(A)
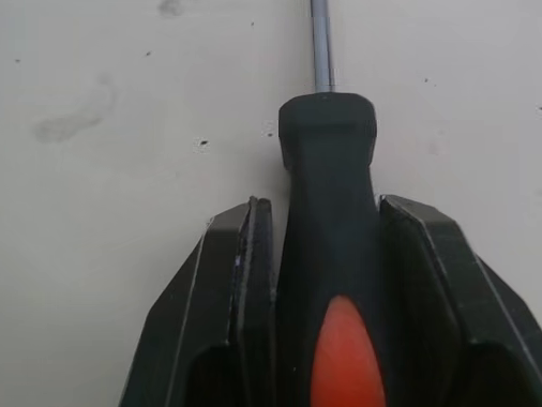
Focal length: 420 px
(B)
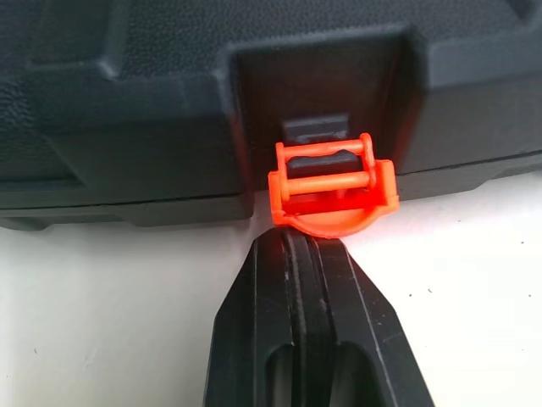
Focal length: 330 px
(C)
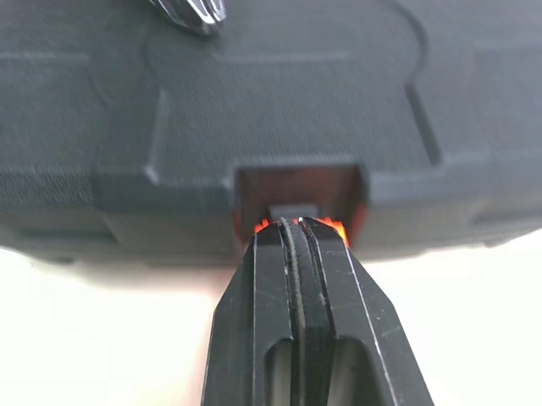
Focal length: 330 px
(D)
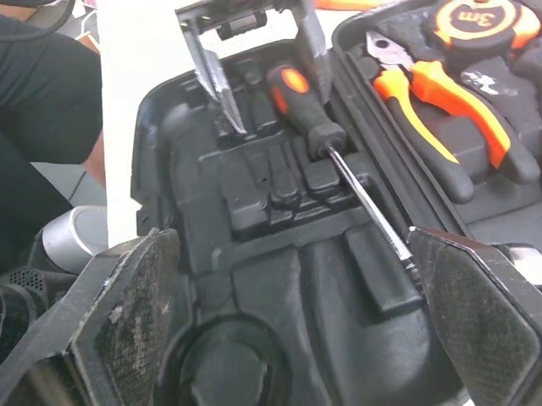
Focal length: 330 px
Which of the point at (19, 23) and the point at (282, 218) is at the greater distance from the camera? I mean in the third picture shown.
The point at (19, 23)

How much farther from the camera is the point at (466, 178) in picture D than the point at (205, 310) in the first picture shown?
0.113 m

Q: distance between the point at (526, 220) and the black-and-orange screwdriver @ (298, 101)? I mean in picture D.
~0.146 m

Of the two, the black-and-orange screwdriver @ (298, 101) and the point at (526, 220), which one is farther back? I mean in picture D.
The black-and-orange screwdriver @ (298, 101)

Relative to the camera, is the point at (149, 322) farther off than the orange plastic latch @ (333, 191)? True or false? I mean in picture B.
True

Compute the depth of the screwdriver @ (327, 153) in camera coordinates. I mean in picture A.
~0.093 m

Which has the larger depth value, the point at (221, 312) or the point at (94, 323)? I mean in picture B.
The point at (94, 323)

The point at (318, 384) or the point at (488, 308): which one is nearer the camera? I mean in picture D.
The point at (488, 308)

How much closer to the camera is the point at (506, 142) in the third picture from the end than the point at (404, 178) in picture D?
0.106 m

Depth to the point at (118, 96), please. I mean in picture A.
~0.125 m

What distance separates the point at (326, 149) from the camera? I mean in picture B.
~0.069 m

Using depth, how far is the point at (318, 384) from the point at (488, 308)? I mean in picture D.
~0.101 m

